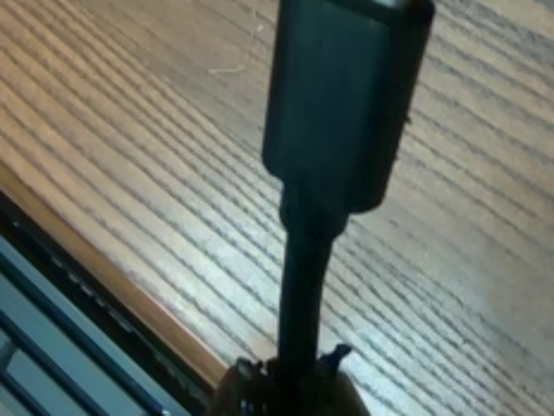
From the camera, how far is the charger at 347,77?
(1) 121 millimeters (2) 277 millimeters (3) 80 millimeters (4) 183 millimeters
(3)
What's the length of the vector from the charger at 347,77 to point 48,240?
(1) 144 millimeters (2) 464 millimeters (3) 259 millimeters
(3)
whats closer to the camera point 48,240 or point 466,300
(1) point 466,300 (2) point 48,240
(1)
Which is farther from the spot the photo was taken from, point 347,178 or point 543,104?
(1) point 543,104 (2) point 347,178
(1)
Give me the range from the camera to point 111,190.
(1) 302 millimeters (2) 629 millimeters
(1)
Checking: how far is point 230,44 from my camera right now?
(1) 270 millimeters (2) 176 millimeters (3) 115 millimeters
(1)
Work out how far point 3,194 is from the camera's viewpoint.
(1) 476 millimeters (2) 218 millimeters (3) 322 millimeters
(3)
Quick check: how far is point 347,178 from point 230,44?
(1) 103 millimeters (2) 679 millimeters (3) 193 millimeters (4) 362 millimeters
(3)
